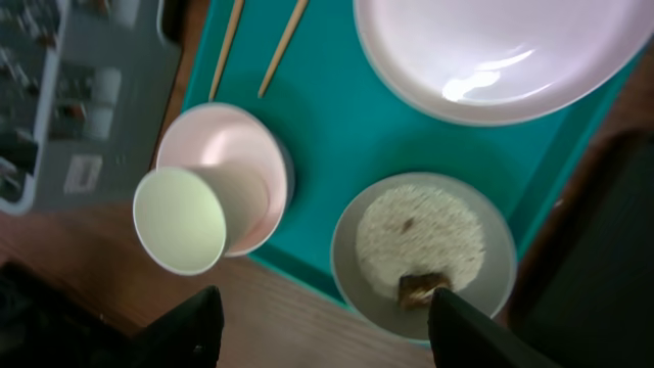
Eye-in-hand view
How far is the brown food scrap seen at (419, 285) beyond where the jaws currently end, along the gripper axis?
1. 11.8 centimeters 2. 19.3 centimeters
1

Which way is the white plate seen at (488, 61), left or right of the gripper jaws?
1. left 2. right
2

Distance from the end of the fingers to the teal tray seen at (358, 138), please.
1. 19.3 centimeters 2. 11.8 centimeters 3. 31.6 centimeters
1

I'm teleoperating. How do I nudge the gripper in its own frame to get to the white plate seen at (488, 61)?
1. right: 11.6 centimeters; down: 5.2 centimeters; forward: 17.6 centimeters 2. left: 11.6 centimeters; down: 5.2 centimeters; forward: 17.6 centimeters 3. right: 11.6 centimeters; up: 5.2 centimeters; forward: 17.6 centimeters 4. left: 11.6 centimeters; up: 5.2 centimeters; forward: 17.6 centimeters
3

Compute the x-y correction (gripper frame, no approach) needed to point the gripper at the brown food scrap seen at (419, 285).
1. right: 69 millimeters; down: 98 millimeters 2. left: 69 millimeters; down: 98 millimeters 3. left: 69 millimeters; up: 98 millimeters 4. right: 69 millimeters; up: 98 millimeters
1

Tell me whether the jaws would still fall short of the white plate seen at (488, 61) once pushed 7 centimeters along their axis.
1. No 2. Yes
2

